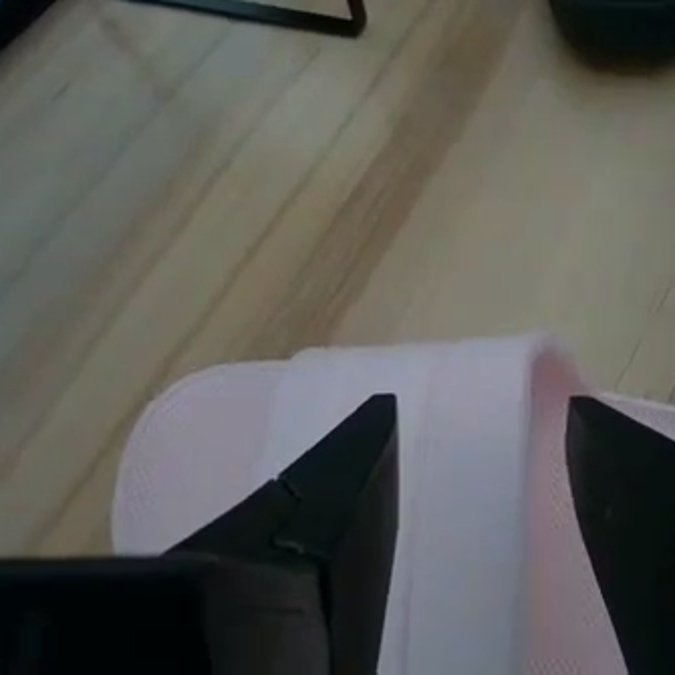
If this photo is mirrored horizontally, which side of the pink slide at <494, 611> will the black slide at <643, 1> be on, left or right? Left.
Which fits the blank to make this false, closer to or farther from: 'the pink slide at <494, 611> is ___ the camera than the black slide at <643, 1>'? Farther from.
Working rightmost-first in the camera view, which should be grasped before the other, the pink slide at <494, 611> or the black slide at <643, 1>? The black slide.
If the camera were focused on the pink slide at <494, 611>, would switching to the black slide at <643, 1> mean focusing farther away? Yes.
